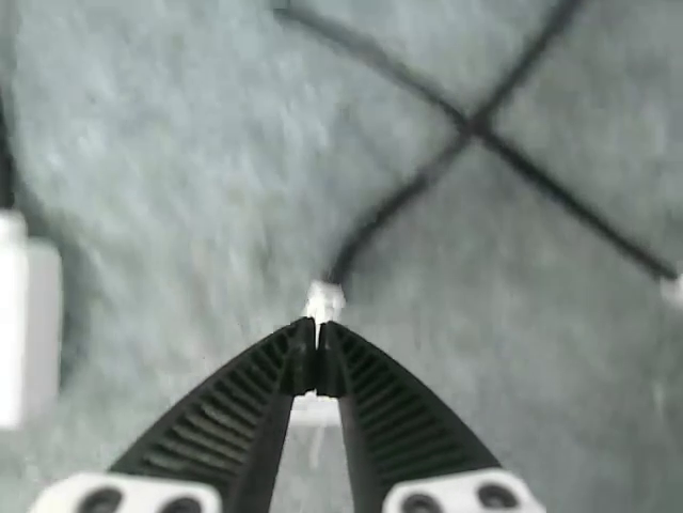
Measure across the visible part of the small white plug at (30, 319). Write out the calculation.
Physical size: about 5.3 cm
Endpoints: (30, 239), (30, 418)
Apparent size = 418 - 239 = 179 px
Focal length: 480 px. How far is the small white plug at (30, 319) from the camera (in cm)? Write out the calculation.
Distance = focal length * physical size / apparent size = 480 * 5.3 / 179 = 14.2 cm
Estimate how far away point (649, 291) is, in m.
0.143
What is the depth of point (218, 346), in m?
0.152
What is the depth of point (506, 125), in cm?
13.4
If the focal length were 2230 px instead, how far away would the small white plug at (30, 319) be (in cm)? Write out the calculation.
Distance = focal length * physical size / apparent size = 2230 * 5.3 / 179 = 66.0 cm
